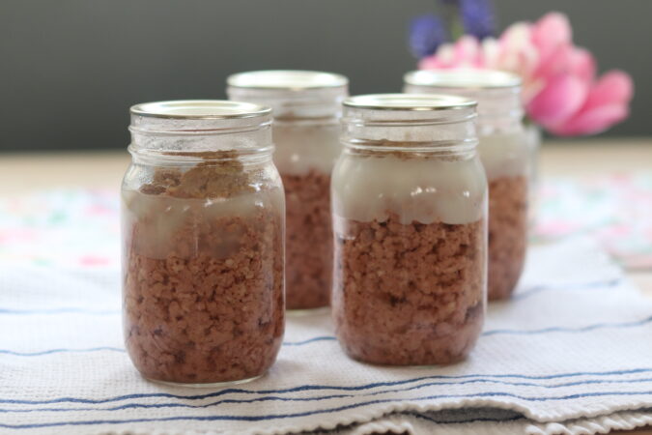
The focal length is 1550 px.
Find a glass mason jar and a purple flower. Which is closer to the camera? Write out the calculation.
Glass mason jar: at (203, 242), depth ≈ 68.8 cm
Purple flower: at (426, 35), depth ≈ 99.9 cm
Depths: 68.8 < 99.9
Answer: glass mason jar
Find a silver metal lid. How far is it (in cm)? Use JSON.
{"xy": [200, 109], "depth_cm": 71.3}
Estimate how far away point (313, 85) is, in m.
0.811
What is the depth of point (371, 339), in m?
0.734
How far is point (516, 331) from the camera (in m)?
0.798
